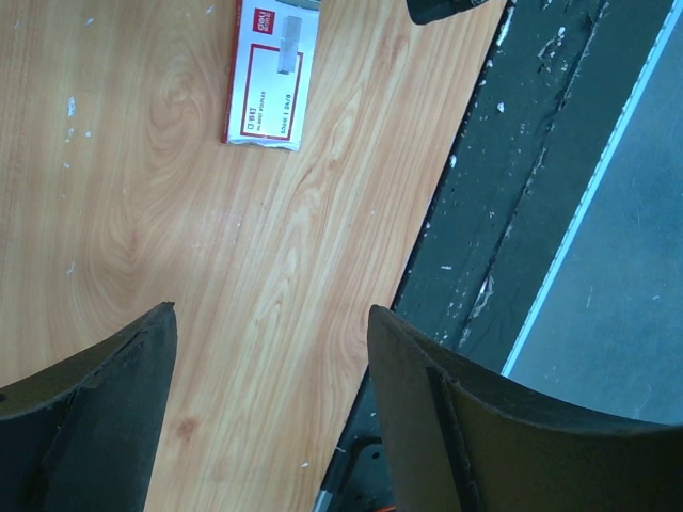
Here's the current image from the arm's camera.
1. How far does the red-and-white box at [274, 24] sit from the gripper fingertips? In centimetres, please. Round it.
About 14 centimetres
